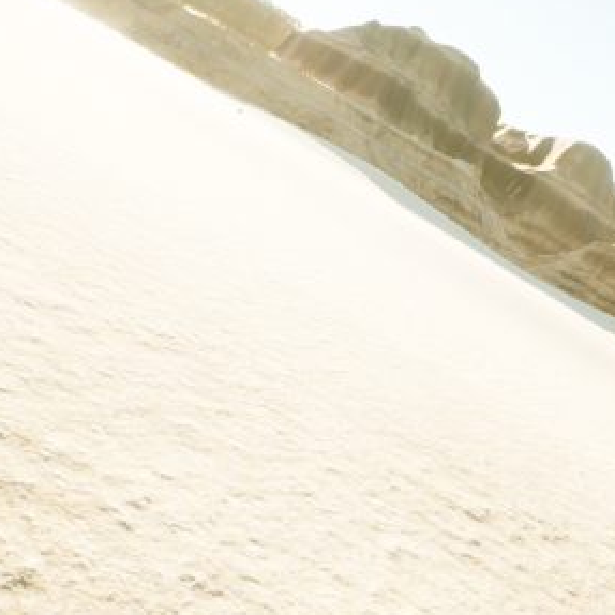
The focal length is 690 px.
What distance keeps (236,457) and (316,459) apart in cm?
78

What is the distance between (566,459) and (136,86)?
75.8ft

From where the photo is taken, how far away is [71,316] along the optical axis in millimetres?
4763

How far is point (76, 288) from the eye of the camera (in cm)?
525

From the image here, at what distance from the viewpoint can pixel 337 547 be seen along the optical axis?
3.93 metres

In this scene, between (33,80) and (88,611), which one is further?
(33,80)

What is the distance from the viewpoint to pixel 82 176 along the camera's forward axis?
338 inches

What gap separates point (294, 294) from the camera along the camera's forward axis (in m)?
8.99

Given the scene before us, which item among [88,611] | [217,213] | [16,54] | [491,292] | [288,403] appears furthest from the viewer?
[491,292]

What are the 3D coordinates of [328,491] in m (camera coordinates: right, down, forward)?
(0.14, 1.18, 4.48)

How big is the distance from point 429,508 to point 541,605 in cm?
94

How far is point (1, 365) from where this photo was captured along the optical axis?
3.73 m

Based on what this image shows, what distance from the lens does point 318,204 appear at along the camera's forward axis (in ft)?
73.8

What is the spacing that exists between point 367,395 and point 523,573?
2.27m

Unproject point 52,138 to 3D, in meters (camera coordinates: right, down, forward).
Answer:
(-3.66, -2.44, 9.70)

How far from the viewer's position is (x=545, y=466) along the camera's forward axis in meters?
7.98

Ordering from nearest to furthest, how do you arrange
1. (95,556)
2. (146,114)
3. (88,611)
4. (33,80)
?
(88,611) < (95,556) < (33,80) < (146,114)

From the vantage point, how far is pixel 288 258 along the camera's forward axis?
1108 centimetres

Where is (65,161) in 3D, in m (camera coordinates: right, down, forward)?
(-3.16, -1.91, 8.82)

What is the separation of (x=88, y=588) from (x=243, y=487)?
137cm

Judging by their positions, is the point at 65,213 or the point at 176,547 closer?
the point at 176,547

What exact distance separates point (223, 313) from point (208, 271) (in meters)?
1.26

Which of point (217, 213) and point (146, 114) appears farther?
point (146, 114)
